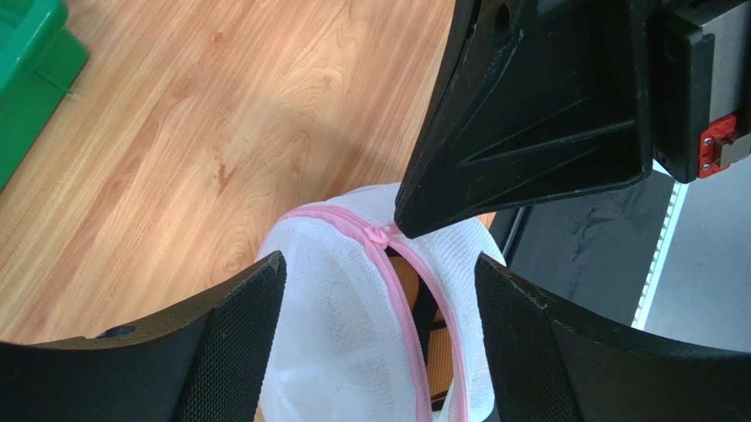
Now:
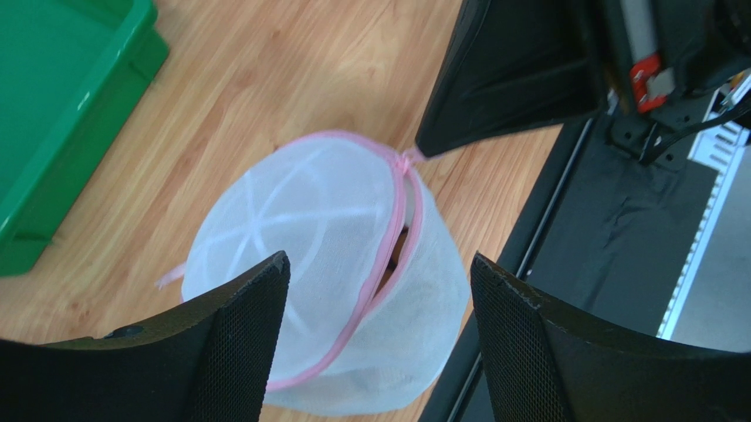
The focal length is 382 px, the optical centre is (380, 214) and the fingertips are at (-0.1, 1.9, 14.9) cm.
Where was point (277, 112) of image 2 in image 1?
[222, 126]
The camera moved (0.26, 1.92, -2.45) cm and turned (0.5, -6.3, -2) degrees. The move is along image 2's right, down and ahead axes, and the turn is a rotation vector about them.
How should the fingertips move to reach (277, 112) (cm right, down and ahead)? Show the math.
Match in image 1: (222, 126)
Lens distortion: small
Without the rotation = (222, 126) rotated by (-0.5, 6.3, 2) degrees = (272, 128)
Disparity in y = 128 - 112 = 16 px
Pixels from centre = 128 - 214 = -86 px
Depth = (focal length × move down - pixels from centre × move ahead) / disparity = (382 × 1.92 - (-86) × (-2.45)) / 16 = (733.44 - 210.7) / 16 = 522.74 / 16 = 32.7 cm
Right of the camera = (x - centre x) × depth / focal length = (277 - 380) × 32.7 / 382 = -8.8 cm
Down from the camera = (y - centre y) × depth / focal length = (112 - 214) × 32.7 / 382 = -8.7 cm
Offset = (right, down, depth) - fingertips = (-8.8, -8.7, 32.7) - (-0.1, 1.9, 14.9) = (-8.7, -10.6, 17.8) cm
Between the fingers? no
